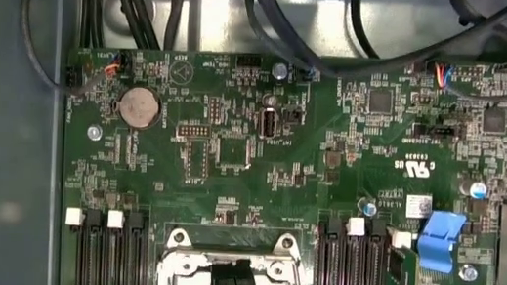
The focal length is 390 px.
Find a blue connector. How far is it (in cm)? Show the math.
Position in the image: (441, 232)
Edge pixels: (431, 270), (446, 212)
Size in pixels = √((446 − 431)² + (270 − 212)²) = 60 px
Real size ≈ 3.0 cm
Depth = focal length × real size / size in pixels = 390 × 3.0 / 60 = 19.5 cm
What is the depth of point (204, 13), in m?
0.214
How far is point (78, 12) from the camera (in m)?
0.214
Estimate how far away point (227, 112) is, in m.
0.199
